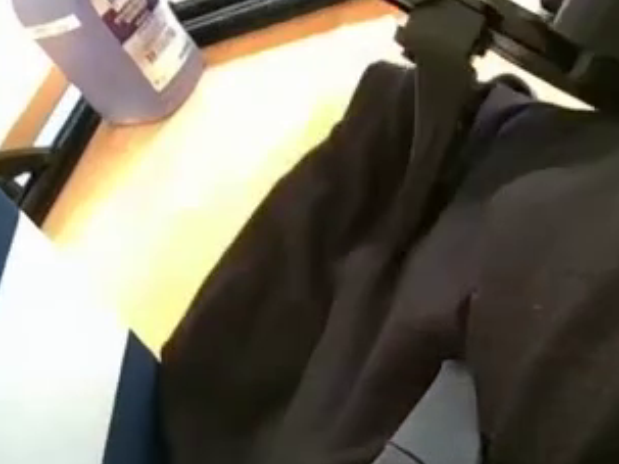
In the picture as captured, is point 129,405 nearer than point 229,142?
Yes

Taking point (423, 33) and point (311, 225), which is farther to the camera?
point (311, 225)

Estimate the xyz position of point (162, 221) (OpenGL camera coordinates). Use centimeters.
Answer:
(-10.3, 0.6, -50.3)

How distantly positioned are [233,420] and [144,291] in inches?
7.93

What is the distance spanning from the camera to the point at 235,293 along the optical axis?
0.286 metres

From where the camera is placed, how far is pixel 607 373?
0.247 ft

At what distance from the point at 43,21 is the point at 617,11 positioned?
20.03 inches

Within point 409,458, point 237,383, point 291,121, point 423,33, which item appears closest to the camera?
point 409,458

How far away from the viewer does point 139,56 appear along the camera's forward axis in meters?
0.587

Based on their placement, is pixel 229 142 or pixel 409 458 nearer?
pixel 409 458

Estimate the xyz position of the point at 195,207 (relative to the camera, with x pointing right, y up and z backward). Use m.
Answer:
(-0.079, 0.016, -0.497)

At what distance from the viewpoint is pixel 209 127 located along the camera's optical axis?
1.864 feet

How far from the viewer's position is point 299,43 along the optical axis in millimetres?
600

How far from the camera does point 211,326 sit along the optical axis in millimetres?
287

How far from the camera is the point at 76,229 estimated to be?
0.551 meters

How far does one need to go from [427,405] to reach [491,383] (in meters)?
0.011

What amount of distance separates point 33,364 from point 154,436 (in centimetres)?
7.4

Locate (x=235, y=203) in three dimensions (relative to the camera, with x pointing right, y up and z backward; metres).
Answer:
(-0.049, 0.019, -0.478)

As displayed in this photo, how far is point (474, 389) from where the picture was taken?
9.0cm

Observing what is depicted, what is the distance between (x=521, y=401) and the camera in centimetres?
8.3

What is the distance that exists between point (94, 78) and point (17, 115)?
0.151 meters

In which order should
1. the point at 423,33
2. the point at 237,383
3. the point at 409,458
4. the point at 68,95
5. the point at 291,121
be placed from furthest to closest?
1. the point at 68,95
2. the point at 291,121
3. the point at 237,383
4. the point at 423,33
5. the point at 409,458

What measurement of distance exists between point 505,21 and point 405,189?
67 mm
